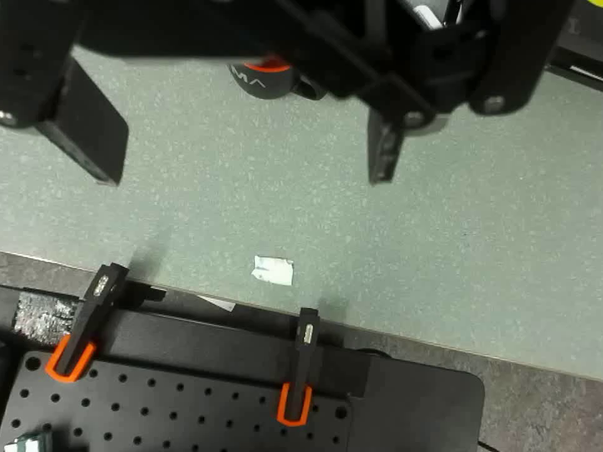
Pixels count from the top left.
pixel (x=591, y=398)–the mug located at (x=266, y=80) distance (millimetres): 1533
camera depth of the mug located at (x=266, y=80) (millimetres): 431
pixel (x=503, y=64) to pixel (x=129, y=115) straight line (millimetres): 454
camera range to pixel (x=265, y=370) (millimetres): 468
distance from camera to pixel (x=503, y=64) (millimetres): 92
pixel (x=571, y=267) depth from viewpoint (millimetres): 517
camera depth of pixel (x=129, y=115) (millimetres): 484
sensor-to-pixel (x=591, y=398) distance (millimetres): 1408
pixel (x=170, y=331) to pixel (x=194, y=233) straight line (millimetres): 99
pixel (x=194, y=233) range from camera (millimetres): 477
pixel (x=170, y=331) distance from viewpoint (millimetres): 463
